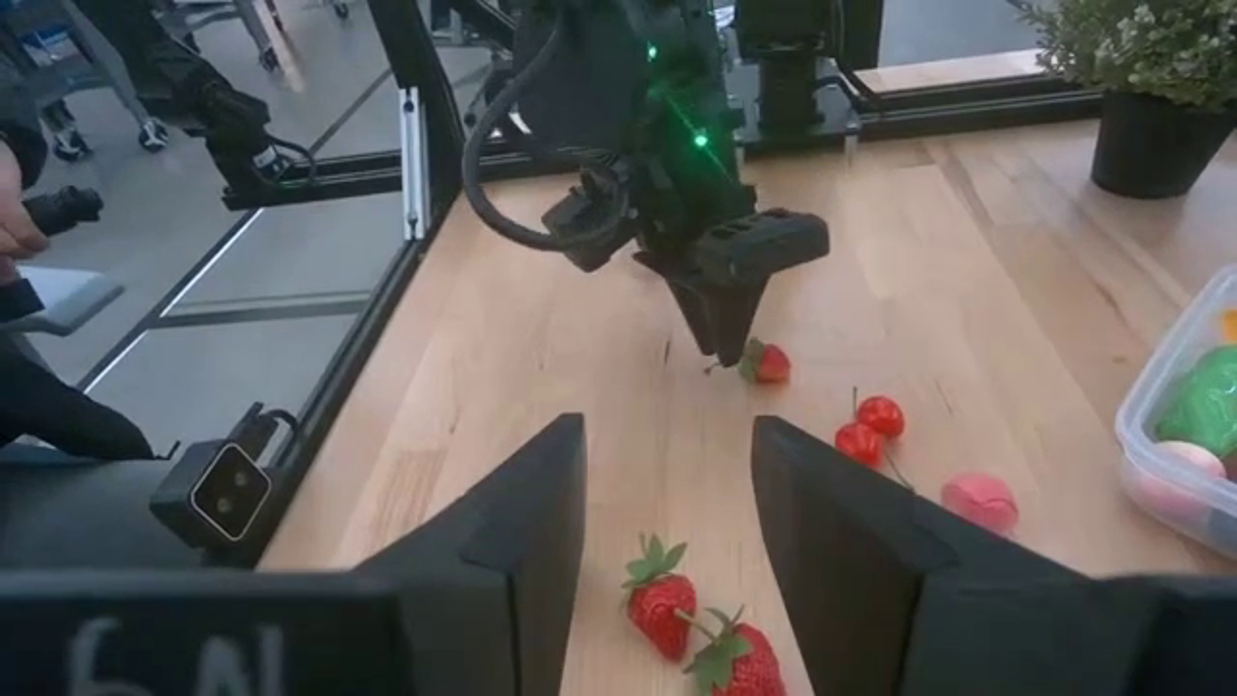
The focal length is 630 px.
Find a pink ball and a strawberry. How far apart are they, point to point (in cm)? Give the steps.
Pink ball: pixel (977, 495), depth ≈ 29.7 cm
Strawberry: pixel (660, 600), depth ≈ 28.0 cm
Difference in the image plane ≈ 15.8 cm
Depth difference = 29.7 − 28.0 = 1.7 cm
Total distance = √(difference in the image plane² + depth difference²) = √(15.8² + 1.7²) = 15.9 cm
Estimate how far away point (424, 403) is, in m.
0.45
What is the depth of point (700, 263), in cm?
30.9
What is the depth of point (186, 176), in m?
3.27
